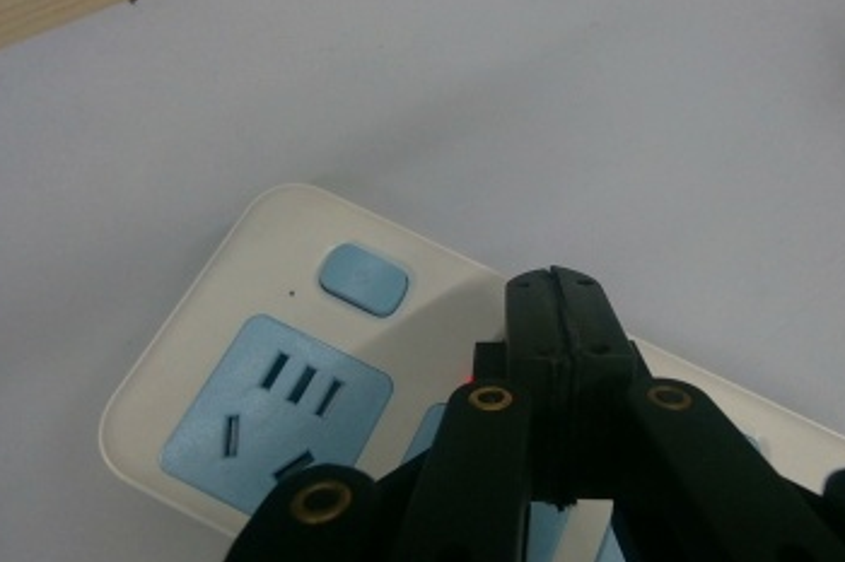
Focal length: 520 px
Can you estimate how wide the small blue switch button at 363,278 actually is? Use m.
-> 0.011 meters
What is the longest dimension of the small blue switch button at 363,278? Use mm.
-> 18 millimeters
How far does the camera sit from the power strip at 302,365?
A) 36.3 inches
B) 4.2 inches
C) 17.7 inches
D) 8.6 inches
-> B)
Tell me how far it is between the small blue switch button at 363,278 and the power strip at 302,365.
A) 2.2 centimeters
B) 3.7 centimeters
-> A)
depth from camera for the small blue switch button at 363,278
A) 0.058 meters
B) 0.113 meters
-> B)
